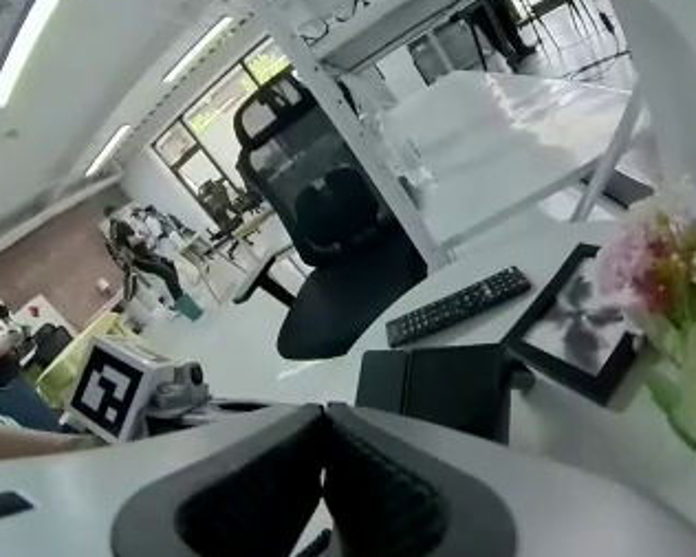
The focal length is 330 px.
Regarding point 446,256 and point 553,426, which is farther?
point 446,256

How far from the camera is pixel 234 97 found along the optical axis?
3.78m

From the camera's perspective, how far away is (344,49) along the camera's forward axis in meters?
0.47

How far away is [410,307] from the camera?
451mm

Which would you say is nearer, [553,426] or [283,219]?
[553,426]

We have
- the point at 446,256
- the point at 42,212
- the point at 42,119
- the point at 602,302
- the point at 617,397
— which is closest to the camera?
the point at 617,397

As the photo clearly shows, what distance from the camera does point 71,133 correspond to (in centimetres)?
313.9

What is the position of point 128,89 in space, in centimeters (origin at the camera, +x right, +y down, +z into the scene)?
(-267.1, -226.3, 319.2)

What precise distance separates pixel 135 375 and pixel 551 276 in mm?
401

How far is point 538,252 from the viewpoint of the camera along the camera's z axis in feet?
1.22

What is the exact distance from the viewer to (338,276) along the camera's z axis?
118.3cm

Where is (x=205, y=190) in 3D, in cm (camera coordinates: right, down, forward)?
(-192.8, -117.6, 417.5)

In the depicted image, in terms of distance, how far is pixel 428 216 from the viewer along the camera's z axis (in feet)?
2.37

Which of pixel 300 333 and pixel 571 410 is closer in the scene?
pixel 571 410

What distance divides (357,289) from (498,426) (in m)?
0.85

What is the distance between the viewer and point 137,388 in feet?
0.69

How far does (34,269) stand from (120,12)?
11.888 feet

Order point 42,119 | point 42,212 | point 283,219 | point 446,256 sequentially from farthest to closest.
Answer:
point 42,212
point 42,119
point 283,219
point 446,256

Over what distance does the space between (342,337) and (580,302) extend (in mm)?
664

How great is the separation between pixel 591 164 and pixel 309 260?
3.370 feet

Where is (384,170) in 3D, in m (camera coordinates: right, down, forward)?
(0.059, -0.173, 0.515)

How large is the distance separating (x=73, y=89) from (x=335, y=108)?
12.715 ft

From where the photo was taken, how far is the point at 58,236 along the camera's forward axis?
386.9 cm
